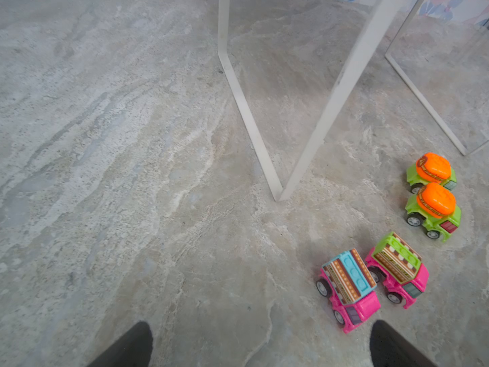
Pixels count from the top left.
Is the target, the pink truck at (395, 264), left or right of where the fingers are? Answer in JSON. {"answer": "right"}
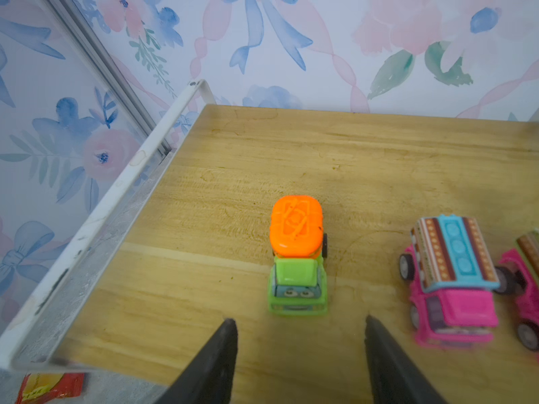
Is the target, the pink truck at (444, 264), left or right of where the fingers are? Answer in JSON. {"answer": "right"}
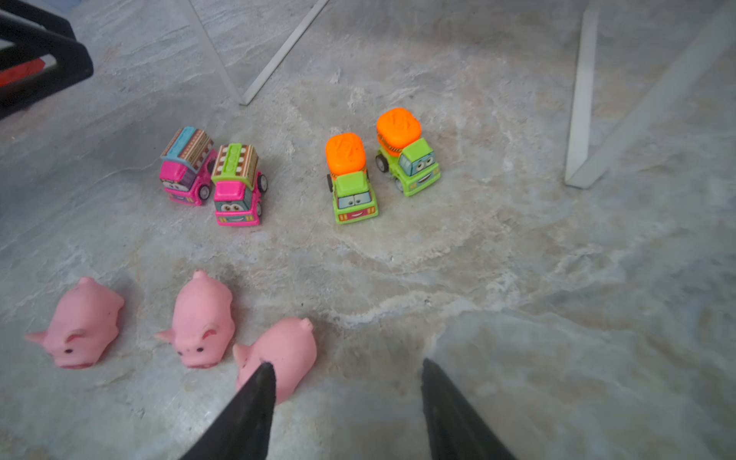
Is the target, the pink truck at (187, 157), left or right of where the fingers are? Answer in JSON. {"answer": "left"}
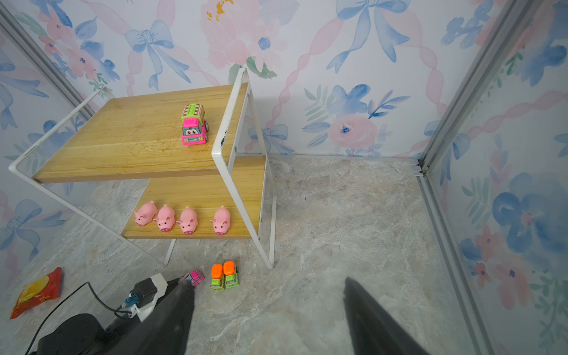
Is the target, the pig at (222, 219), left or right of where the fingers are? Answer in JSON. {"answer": "left"}
